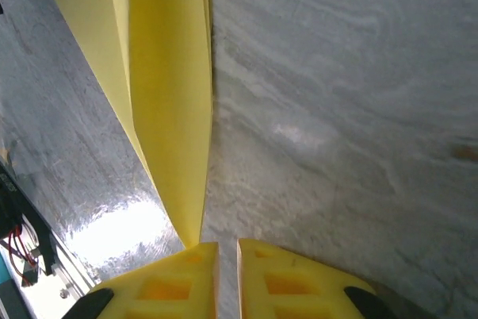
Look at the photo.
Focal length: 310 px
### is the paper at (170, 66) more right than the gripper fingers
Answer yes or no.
No

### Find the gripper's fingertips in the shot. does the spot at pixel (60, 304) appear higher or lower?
In the shot, the spot at pixel (60, 304) appears lower than the gripper's fingertips.

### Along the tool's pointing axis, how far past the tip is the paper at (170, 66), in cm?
Still 2.0cm.

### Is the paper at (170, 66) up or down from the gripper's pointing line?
Shift up.

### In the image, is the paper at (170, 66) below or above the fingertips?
In the image, the paper at (170, 66) is above the fingertips.

